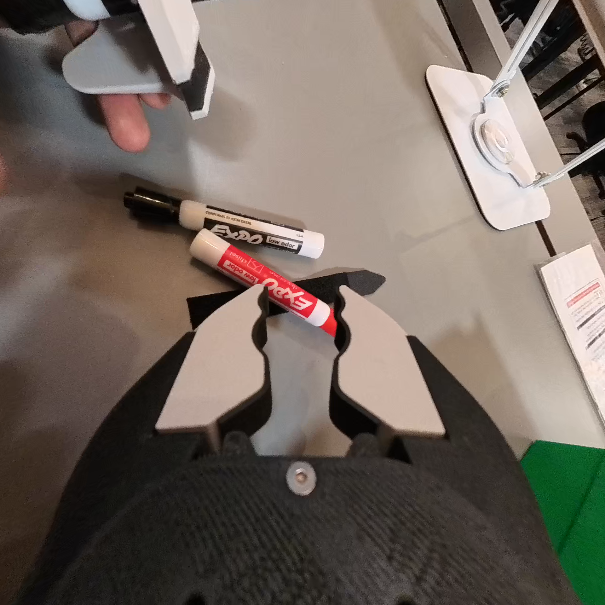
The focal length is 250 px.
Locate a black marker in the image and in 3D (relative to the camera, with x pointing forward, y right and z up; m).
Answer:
[249,234], at (0.162, -0.034, 0.043)

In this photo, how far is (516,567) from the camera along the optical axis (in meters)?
0.041

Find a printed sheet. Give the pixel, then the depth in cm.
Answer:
(582, 320), 33.6 cm

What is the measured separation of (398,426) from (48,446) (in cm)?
15.4

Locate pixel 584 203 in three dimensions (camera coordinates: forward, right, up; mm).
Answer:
(2228, 2480, 867)

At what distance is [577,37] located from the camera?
4.096 ft

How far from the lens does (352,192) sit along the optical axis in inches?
8.88

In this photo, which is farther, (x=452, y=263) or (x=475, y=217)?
(x=475, y=217)

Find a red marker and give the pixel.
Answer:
(262, 278)

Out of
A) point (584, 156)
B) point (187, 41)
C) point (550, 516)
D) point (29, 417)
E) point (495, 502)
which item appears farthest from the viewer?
point (584, 156)

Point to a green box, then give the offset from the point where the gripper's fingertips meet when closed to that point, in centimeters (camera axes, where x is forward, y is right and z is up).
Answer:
(569, 491), offset (4.2, 19.8, -14.7)

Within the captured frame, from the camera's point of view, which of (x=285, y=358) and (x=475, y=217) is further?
(x=475, y=217)

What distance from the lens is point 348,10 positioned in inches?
11.02

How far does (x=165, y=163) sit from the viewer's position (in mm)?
166

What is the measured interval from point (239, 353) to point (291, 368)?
3.54 inches

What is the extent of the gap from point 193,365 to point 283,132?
207 mm

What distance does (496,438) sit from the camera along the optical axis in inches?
2.44

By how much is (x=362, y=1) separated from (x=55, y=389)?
467 mm

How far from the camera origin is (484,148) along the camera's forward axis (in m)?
0.316

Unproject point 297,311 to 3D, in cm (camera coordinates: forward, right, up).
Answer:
(16.2, -0.3, -0.6)

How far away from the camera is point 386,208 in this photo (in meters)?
0.239

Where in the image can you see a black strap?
(353, 281)
